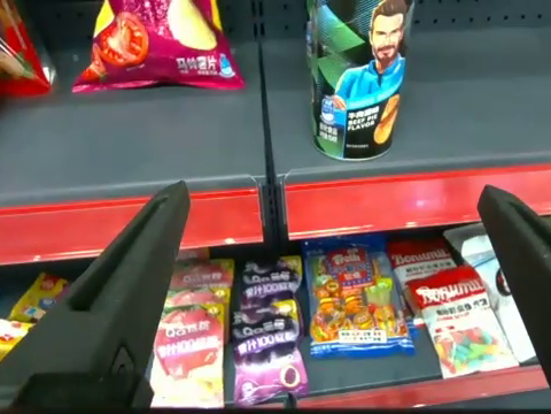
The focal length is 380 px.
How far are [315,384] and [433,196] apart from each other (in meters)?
0.396

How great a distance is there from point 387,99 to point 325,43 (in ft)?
0.183

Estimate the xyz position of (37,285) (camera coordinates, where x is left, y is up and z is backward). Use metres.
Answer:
(0.458, -0.153, -0.766)

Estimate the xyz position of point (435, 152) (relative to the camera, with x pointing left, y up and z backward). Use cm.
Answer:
(-12.4, 4.2, -27.9)

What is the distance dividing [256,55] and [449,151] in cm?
27.2

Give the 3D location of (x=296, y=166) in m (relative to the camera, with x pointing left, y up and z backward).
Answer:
(-0.017, 0.030, -0.278)

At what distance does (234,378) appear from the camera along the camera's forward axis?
0.559m

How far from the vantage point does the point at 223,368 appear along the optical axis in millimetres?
575

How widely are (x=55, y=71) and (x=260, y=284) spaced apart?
43.2 centimetres

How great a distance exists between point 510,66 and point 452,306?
0.376 metres

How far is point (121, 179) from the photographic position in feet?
0.918

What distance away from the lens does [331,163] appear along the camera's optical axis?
27.6 cm

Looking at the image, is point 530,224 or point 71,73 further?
point 71,73

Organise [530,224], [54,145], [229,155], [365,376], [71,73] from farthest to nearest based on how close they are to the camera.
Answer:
1. [365,376]
2. [71,73]
3. [54,145]
4. [229,155]
5. [530,224]

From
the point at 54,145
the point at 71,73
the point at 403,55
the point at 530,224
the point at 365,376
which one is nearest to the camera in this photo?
the point at 530,224

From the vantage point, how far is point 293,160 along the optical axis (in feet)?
0.932

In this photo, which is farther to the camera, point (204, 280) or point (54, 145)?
point (204, 280)

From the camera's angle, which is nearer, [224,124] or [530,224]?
[530,224]

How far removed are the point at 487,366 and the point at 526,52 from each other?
0.454 meters

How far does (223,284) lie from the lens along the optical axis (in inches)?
26.56

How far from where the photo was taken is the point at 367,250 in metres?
0.687

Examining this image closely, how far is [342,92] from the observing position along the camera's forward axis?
248mm

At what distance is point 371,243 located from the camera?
0.702 meters
